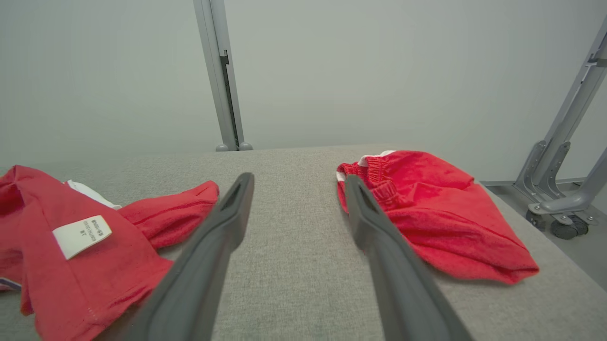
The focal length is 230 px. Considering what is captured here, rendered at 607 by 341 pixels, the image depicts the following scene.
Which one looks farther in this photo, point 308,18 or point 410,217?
point 308,18

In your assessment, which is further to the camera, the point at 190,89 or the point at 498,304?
the point at 190,89

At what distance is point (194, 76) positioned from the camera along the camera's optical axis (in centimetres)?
60.1

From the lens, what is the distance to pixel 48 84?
1.923 ft

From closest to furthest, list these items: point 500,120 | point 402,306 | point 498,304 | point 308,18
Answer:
point 402,306, point 498,304, point 308,18, point 500,120

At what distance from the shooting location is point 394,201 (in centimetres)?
21.4

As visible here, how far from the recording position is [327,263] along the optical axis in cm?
20.7

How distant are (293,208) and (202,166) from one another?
0.593ft

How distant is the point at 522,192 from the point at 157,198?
1.03 m

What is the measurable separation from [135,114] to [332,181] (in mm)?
623

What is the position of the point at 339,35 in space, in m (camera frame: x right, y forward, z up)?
(0.093, 0.573, 0.332)

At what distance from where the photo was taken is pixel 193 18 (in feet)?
1.77

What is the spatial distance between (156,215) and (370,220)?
0.683ft

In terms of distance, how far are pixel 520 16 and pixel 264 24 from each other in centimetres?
63.8

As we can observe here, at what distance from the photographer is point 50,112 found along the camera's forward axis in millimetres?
622

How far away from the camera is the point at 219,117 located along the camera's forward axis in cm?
66.0

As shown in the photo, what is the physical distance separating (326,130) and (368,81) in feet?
0.57

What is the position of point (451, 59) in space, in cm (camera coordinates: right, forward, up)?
(39.4, 60.2, 28.9)

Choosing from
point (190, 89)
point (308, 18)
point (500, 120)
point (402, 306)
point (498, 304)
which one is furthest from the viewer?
point (500, 120)

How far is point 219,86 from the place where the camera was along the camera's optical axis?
62.3 centimetres

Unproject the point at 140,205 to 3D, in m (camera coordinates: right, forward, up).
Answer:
(-0.155, 0.219, -0.036)

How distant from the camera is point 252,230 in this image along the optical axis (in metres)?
0.24

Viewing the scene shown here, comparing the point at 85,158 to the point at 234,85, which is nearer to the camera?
the point at 234,85
